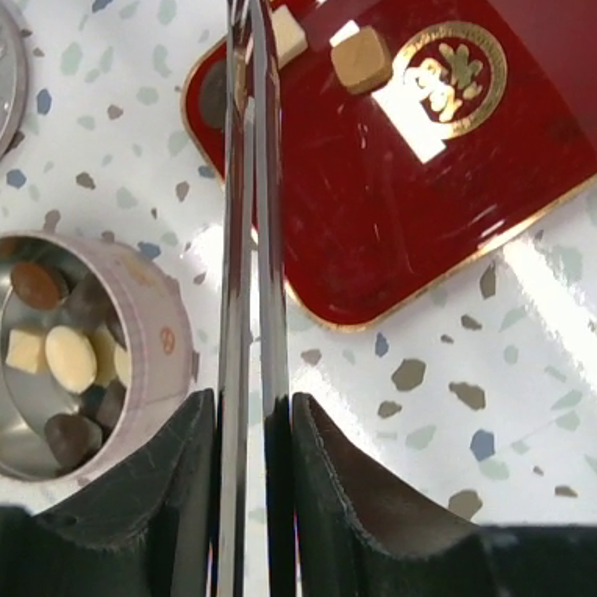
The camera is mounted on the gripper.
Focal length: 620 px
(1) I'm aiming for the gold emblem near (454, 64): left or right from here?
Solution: For the gold emblem near (454, 64), it's right.
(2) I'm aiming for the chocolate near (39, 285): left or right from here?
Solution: For the chocolate near (39, 285), it's left.
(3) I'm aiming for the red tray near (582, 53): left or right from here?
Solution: For the red tray near (582, 53), it's right.
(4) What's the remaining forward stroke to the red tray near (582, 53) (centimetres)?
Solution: About 19.5 centimetres.
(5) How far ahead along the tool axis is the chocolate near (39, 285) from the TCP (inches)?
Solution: I'd say 6.6 inches.
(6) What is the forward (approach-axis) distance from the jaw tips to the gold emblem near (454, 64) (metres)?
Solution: Looks like 0.208 metres.
